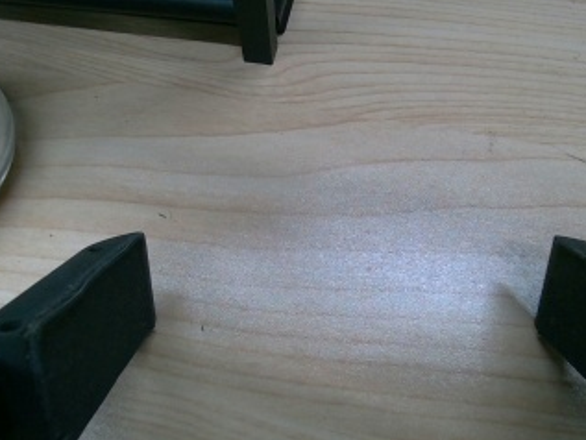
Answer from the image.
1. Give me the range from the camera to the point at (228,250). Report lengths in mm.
roughly 139 millimeters
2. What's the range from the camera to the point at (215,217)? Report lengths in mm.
roughly 144 millimeters
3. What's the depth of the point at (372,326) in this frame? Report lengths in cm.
roughly 12.6 centimeters
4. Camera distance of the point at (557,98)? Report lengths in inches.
roughly 6.0 inches
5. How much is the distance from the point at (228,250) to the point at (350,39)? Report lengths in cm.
roughly 10.5 centimeters
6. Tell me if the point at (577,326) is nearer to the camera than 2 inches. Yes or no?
no
